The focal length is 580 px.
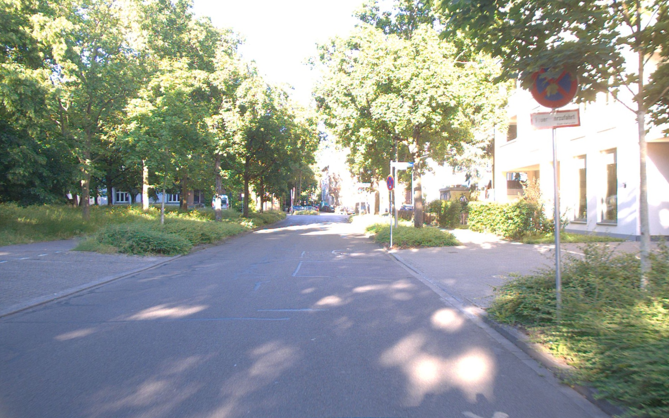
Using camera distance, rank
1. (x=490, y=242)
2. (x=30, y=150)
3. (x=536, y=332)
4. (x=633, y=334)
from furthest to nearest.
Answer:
(x=490, y=242) > (x=30, y=150) > (x=536, y=332) > (x=633, y=334)

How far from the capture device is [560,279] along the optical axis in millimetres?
7713

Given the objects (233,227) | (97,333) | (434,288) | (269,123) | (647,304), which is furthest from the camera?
(269,123)

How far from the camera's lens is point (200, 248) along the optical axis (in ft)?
71.1

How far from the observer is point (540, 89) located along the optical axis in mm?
7058

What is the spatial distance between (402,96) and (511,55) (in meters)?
13.6

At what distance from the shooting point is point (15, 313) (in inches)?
346

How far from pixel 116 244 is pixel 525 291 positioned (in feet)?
45.9

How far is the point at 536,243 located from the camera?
21532 mm

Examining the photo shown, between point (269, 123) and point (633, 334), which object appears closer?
point (633, 334)

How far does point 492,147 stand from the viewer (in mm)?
48679

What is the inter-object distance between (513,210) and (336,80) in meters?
9.32

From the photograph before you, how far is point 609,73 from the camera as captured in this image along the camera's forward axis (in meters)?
6.97

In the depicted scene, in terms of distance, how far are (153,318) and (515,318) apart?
16.2ft

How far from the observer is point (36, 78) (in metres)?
19.8

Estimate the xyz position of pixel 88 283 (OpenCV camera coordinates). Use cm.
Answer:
(-517, 148, 1215)

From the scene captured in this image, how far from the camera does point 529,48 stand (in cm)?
777

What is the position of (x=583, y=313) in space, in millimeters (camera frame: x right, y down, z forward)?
(2554, 1025, 5908)

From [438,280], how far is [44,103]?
48.5ft

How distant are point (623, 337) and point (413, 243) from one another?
1683 cm

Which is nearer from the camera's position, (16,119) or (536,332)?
(536,332)

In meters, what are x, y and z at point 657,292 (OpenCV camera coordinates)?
(3.10, 0.76, 5.51)

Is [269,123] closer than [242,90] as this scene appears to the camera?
No
